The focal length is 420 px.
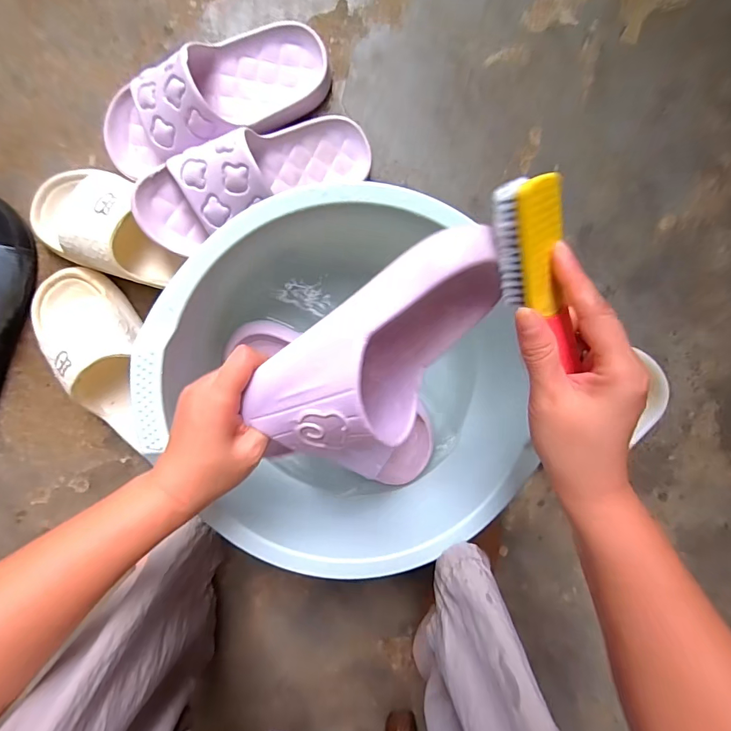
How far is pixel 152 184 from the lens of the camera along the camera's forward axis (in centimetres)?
40.4

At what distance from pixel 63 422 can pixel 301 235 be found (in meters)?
0.36

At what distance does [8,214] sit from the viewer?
0.46m

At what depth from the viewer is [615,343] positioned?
0.776 feet

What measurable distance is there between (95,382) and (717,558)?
834mm

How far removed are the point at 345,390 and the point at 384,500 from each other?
25.1 cm

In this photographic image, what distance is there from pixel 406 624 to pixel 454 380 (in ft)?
1.12

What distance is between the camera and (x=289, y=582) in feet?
1.81

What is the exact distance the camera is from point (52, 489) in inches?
20.07

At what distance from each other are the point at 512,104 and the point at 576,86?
8.1 centimetres

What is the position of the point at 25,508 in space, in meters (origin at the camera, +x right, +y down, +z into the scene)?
(-0.413, 0.174, 0.505)

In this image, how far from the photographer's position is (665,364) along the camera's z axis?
547 mm

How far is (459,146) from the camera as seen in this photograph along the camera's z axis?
494mm

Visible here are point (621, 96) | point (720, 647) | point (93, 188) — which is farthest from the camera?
point (621, 96)

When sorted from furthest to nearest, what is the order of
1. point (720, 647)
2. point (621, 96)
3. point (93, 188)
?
point (621, 96), point (93, 188), point (720, 647)

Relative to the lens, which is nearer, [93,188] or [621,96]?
[93,188]

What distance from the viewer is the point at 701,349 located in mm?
547

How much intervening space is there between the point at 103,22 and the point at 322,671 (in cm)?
82.7

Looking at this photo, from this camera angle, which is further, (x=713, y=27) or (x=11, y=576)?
(x=713, y=27)

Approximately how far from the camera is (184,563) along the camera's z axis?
0.38 m

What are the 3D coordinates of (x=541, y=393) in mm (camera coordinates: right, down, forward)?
(109, 17, 258)

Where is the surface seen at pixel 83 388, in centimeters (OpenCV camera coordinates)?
(-29.8, 2.4, 43.9)

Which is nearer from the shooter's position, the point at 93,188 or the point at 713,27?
the point at 93,188
